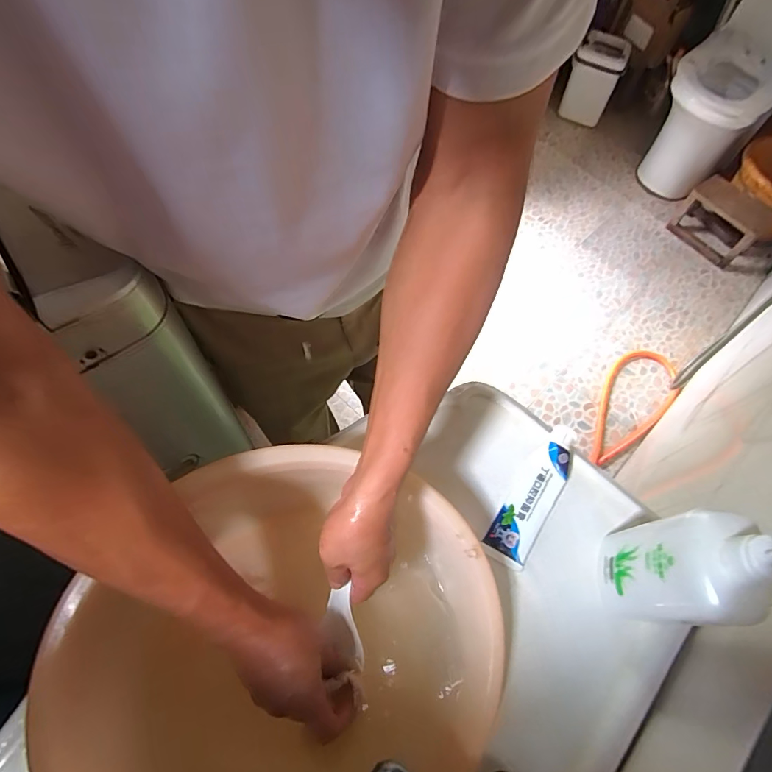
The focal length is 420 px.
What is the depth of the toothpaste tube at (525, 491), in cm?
48.6
